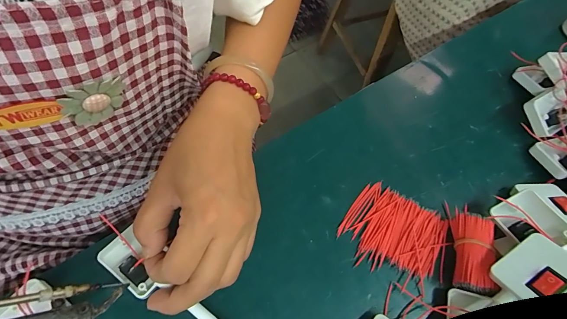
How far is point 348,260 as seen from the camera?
0.241 metres

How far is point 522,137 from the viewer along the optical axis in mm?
292

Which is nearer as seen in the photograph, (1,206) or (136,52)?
(136,52)

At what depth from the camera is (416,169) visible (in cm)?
27.7

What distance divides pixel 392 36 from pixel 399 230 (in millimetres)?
737

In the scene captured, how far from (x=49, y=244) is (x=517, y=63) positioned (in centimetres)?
52.7

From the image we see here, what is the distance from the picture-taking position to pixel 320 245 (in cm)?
24.4

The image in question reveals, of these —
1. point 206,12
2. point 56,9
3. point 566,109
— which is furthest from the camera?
point 566,109

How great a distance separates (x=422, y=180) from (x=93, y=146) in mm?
273

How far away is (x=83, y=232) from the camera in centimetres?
29.6

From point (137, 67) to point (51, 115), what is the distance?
5.5cm

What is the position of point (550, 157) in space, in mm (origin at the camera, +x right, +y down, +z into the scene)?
(248, -1, 275)

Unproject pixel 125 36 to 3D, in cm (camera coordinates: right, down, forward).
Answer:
(-8.7, -6.7, 16.2)

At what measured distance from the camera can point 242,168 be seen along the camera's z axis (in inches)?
8.22

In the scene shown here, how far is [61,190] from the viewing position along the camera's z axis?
0.261 metres

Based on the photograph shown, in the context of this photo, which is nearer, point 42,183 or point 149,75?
point 149,75

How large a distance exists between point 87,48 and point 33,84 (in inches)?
1.29

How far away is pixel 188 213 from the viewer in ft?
0.585

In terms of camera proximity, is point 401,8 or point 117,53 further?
point 401,8

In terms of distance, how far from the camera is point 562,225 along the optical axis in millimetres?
222

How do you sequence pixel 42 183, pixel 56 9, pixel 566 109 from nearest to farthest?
pixel 56 9, pixel 42 183, pixel 566 109

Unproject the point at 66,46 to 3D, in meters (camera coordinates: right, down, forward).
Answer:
(-0.106, -0.055, 0.145)
